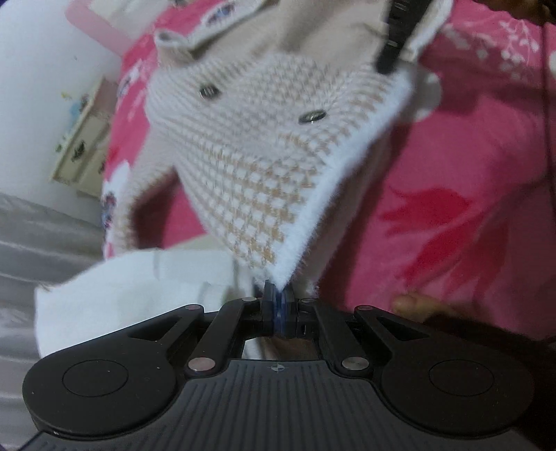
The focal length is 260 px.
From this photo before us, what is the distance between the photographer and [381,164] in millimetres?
208

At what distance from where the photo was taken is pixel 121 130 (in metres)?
0.575

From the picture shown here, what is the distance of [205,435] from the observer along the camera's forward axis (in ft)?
0.121

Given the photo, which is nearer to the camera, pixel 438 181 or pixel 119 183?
pixel 438 181

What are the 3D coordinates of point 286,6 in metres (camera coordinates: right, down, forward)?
(0.009, -0.308, 0.268)

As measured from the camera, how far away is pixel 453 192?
17.4 centimetres

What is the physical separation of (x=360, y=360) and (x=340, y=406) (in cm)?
1.8

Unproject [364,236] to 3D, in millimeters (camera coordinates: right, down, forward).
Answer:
(67, 7, 203)

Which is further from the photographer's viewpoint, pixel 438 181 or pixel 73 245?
pixel 73 245

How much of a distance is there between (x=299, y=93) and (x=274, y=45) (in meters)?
0.137

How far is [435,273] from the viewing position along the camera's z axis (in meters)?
0.167

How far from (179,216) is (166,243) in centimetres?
4.2

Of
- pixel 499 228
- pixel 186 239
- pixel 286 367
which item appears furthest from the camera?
pixel 186 239

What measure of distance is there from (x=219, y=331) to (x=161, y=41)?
0.543 m

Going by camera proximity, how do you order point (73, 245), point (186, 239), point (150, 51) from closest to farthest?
point (186, 239), point (150, 51), point (73, 245)

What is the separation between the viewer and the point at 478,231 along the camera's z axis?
0.156 metres

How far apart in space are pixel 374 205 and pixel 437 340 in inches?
5.97

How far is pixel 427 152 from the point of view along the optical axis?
0.192 metres

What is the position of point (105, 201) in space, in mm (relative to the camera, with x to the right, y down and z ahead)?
(-396, -57, 494)

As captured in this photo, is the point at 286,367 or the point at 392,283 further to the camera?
the point at 392,283

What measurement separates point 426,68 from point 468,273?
0.707 feet

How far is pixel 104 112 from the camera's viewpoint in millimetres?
944

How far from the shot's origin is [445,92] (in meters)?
0.196
